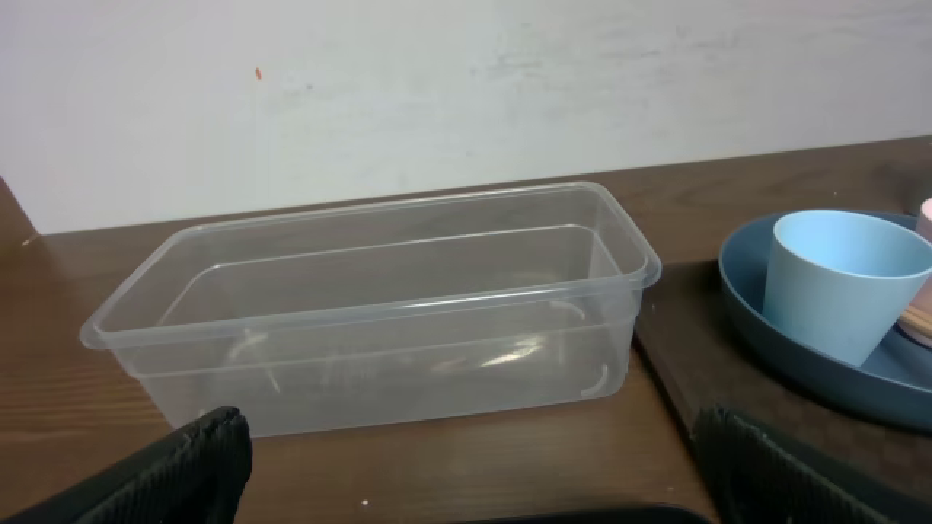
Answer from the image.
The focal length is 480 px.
The way the dark-blue plate located at x=881, y=390 must go, vertically in the frame, to land at the light-blue cup is up.
The gripper is, relative to the light-blue cup in this image, on the left.
In image coordinates, the gripper lies on the following side of the dark-blue plate located at x=881, y=390: left.
